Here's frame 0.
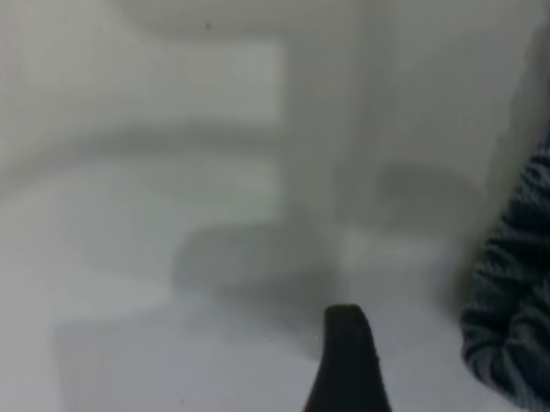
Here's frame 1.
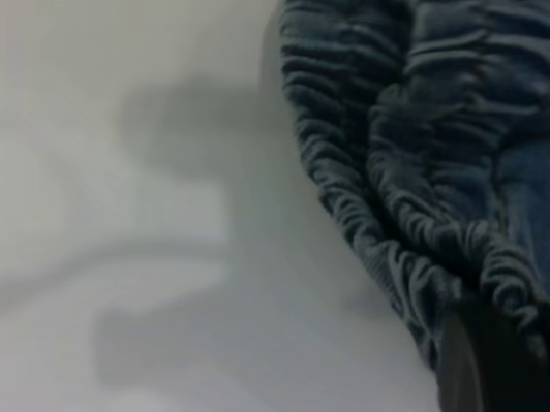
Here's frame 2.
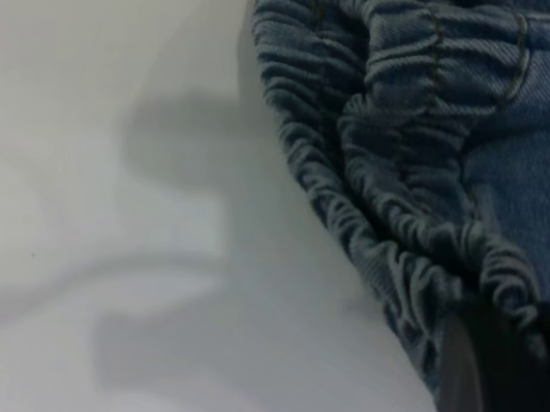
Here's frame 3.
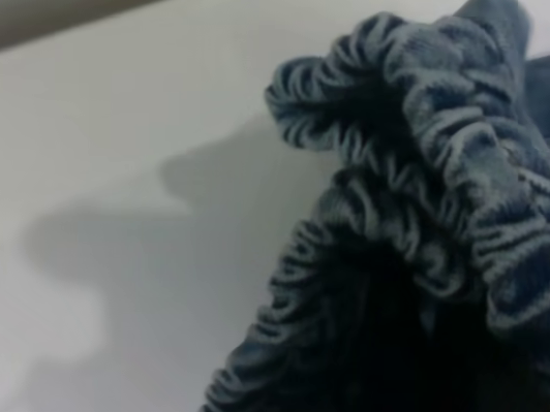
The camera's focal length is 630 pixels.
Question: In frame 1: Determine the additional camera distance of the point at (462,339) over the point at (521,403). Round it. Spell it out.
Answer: Two centimetres

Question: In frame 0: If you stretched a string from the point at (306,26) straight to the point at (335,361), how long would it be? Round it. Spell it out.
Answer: Seven centimetres

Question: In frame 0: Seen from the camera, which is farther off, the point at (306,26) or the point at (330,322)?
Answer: The point at (306,26)

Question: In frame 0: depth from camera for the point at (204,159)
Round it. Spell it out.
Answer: Fourteen centimetres

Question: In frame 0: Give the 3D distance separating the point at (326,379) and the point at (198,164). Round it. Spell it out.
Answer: Six centimetres

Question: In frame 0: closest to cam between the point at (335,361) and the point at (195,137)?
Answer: The point at (335,361)

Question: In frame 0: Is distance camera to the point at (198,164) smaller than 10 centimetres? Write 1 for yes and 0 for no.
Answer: 0

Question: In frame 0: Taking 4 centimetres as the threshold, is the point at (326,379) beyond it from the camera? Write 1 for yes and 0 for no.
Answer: 1

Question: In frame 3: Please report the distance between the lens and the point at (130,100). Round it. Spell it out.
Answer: Thirty-nine centimetres

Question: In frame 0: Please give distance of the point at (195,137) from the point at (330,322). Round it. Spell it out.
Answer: Five centimetres

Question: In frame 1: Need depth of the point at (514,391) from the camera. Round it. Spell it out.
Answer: Nine centimetres

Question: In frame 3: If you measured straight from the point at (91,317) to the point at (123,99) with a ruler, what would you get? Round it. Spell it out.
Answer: Thirteen centimetres

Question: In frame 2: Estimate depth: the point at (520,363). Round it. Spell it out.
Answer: Ten centimetres

